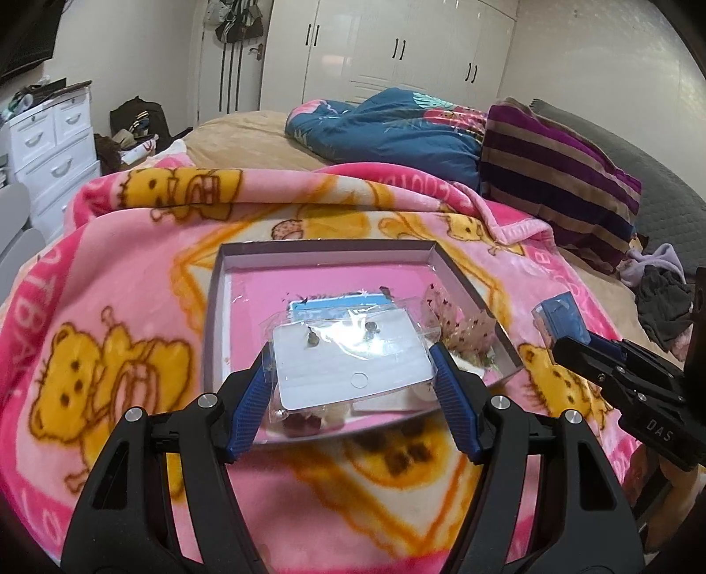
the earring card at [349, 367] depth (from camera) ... 106 mm
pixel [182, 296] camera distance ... 266 mm
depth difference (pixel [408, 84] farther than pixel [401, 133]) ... 1486 mm
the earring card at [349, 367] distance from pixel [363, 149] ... 603 mm
